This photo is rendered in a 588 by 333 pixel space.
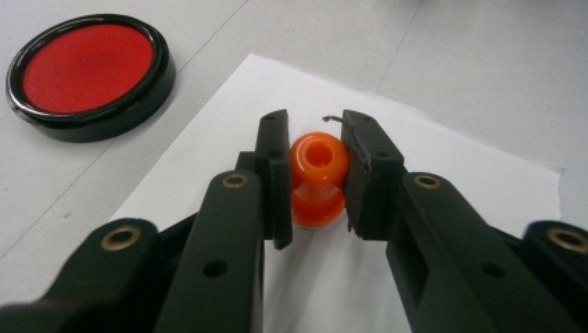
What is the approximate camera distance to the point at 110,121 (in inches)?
4.81

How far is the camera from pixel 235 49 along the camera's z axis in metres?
0.156

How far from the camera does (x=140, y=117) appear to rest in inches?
5.15

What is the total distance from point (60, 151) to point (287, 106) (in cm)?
10.0

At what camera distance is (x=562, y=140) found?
130mm

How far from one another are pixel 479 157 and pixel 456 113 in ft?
0.078

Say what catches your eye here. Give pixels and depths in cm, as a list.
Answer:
- white paper sheet (497, 183): 12.0 cm
- orange stamp (318, 179): 9.3 cm

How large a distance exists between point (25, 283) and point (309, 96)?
12.9 cm

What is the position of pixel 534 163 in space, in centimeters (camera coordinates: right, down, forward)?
(10.1, -0.2, 12.5)

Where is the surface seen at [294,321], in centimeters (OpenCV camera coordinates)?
(0.0, 5.0, 9.7)

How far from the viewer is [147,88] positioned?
0.128 meters

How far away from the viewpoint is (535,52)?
0.156 m

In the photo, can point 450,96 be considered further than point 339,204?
Yes

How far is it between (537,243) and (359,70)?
0.113m

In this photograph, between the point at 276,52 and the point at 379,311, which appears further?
the point at 276,52

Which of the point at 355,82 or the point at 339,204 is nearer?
the point at 339,204

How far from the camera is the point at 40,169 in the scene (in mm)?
123

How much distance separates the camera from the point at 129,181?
0.121 m
